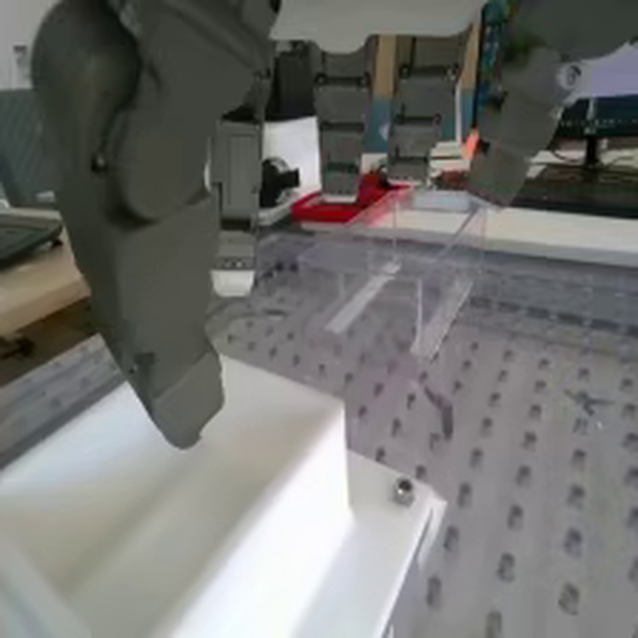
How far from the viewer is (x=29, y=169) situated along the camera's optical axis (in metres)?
1.305

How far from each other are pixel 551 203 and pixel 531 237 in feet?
0.496

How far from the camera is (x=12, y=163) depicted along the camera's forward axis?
4.248 feet

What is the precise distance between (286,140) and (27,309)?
2.615ft

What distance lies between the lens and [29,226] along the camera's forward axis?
2.680 feet

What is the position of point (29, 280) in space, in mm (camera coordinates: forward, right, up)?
(644, -488, 47)

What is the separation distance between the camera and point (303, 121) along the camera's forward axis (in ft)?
4.025

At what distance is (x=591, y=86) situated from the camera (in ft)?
2.775

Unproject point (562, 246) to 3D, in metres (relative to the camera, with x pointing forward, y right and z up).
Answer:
(0.660, 0.408, 0.091)

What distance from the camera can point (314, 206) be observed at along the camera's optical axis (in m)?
0.881

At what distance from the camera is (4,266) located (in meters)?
0.704

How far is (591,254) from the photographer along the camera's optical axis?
2.070 ft

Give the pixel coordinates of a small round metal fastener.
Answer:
(403, 491)
